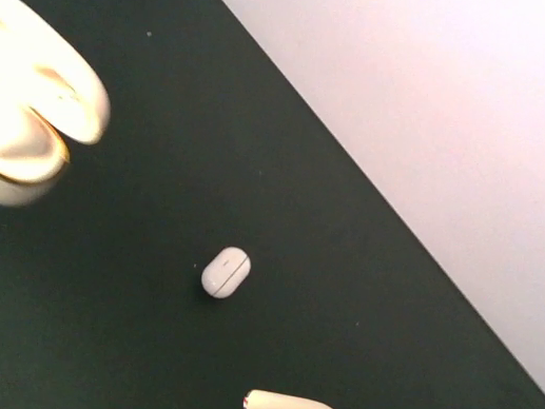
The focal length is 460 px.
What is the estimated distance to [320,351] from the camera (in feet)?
1.812

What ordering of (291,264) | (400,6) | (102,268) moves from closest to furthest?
1. (102,268)
2. (291,264)
3. (400,6)

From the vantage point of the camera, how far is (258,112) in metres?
0.722

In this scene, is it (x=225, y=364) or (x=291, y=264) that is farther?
(x=291, y=264)

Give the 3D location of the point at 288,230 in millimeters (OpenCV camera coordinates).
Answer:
(23, 35, 626)

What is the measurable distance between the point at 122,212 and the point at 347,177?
371mm

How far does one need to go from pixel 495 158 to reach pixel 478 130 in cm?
4.9

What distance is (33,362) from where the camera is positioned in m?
0.410

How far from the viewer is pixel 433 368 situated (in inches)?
24.77

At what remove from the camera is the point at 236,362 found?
1.630ft

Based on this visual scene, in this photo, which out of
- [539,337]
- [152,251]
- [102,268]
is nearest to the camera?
[102,268]

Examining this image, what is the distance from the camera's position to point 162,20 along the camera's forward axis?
72.2 cm

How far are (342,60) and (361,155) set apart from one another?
164mm

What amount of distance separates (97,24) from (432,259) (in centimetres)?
62.5

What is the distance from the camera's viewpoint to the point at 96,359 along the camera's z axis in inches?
17.08

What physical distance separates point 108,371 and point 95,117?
14.04 inches

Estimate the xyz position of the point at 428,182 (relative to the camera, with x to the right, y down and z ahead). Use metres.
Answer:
(0.257, -0.035, 0.728)

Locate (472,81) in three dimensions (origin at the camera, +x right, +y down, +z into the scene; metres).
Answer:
(0.284, -0.174, 0.620)

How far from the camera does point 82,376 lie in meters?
0.422

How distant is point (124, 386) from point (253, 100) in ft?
1.503

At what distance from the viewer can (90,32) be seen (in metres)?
0.635

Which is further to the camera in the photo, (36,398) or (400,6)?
(400,6)

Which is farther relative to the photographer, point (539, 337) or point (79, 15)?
point (539, 337)
